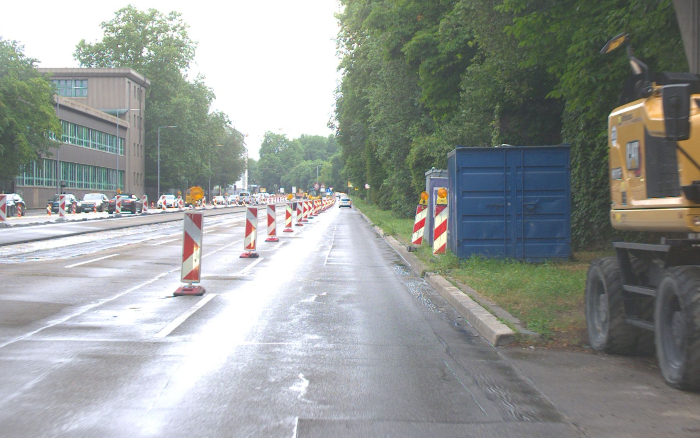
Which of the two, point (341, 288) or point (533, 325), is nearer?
point (533, 325)

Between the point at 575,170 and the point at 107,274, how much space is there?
31.4 ft

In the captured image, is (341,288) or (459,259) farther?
(459,259)

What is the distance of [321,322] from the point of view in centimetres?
1640

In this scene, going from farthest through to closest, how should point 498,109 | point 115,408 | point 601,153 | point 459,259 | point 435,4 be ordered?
point 435,4, point 498,109, point 601,153, point 459,259, point 115,408

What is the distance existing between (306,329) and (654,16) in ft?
29.5

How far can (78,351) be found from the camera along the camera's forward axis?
13.1 m

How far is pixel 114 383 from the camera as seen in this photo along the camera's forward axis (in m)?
10.9

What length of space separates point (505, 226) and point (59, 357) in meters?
15.6

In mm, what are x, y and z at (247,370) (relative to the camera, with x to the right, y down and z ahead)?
(-906, 1327, 11644)

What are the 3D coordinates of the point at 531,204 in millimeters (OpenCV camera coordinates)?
(3691, -287, 26899)

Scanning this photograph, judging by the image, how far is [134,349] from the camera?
519 inches

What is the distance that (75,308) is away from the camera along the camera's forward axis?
691 inches

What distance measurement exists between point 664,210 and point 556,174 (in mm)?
15535

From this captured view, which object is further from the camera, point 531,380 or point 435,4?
point 435,4

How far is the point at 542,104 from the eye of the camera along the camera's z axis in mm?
38553

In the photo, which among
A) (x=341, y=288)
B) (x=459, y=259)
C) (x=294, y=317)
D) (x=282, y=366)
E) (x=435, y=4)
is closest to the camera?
(x=282, y=366)

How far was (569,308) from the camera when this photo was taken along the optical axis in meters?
17.8

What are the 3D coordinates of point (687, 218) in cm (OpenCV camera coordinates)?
(273, 0, 1072)

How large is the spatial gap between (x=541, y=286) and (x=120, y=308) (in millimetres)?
6911

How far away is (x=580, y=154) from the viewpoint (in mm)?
32559

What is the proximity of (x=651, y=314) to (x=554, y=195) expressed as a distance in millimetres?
14277

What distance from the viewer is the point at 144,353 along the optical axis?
12868 millimetres
